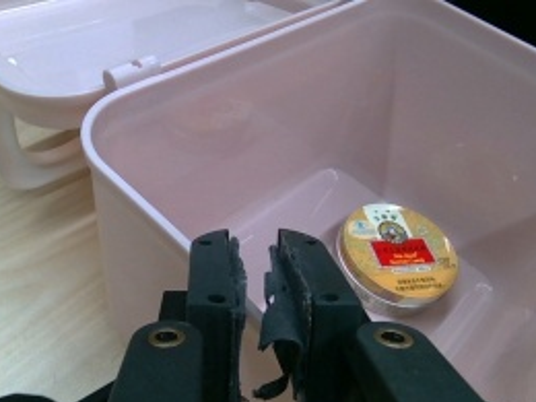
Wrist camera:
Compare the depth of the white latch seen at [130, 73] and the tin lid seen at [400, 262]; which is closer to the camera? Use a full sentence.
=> Measured from the camera, the closer of the white latch seen at [130, 73] and the tin lid seen at [400, 262] is the white latch.
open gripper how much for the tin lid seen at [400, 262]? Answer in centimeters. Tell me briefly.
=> The tin lid seen at [400, 262] is roughly 6.8 cm across.
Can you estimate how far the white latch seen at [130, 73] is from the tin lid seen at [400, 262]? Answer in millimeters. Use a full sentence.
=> The distance of the tin lid seen at [400, 262] from the white latch seen at [130, 73] is about 182 mm.
